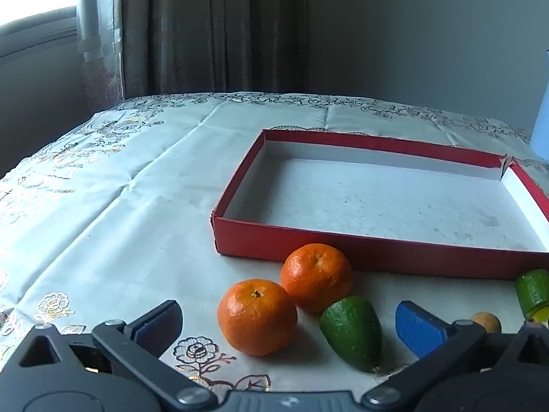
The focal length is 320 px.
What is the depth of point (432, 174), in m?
0.35
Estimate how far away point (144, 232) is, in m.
0.26
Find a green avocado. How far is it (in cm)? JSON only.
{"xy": [350, 326], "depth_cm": 16.1}
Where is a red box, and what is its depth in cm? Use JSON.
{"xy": [405, 206], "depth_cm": 29.9}
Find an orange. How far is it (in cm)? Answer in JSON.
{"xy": [256, 314], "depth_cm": 15.8}
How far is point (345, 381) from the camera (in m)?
0.16
